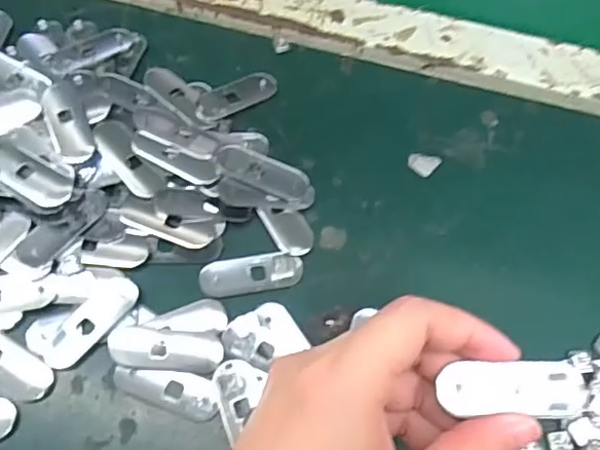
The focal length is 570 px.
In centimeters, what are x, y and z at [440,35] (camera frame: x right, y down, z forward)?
(8.7, -11.8, 35.5)

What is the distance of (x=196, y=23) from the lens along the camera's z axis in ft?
1.174

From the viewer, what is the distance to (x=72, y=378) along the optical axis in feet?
0.859

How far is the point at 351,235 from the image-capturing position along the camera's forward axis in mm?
300

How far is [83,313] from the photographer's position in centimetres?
27.1

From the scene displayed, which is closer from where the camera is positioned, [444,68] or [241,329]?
[241,329]

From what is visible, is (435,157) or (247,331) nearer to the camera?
(247,331)

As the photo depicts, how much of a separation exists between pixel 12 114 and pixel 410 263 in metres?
0.224

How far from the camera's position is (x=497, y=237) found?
0.302m

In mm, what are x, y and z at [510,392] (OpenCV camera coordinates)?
(72, 58, 198)

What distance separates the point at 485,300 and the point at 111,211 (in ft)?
0.639

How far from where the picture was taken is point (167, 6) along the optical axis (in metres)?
0.362

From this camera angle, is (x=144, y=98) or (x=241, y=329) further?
(x=144, y=98)

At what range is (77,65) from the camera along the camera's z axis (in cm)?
32.8

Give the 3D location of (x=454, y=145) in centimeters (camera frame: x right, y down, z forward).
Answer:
(8.8, -4.5, 32.6)

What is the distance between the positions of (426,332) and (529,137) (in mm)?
192

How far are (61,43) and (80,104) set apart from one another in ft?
0.180

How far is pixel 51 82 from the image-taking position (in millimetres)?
318

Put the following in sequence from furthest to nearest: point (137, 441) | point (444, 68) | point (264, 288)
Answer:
1. point (444, 68)
2. point (264, 288)
3. point (137, 441)

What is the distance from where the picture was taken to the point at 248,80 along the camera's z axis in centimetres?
33.5

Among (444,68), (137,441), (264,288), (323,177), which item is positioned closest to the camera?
(137,441)

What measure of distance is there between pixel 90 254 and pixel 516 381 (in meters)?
0.201
